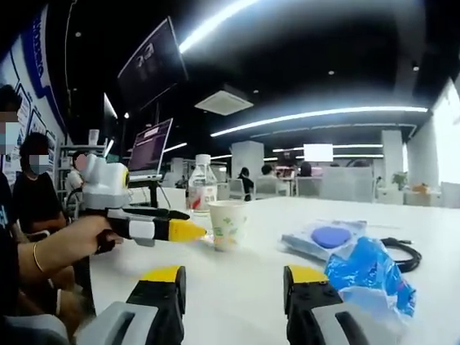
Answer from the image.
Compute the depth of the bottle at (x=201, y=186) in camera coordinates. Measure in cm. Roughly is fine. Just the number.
33

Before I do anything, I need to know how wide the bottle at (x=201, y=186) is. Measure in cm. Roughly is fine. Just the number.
6

